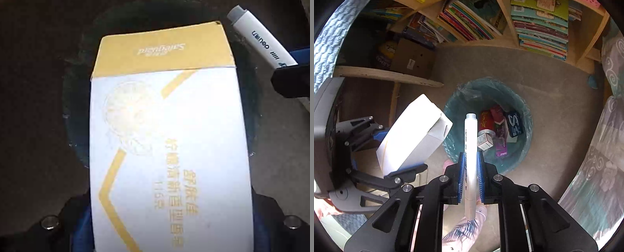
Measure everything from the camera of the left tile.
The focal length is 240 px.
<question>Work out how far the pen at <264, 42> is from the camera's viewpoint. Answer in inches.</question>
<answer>Somewhere near 4.5 inches.</answer>
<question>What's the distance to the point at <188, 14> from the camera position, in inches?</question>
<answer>Close to 10.5 inches.</answer>
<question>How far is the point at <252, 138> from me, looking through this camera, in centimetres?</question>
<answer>It's roughly 27.6 centimetres from the lens.</answer>
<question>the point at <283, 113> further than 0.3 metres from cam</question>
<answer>Yes.</answer>
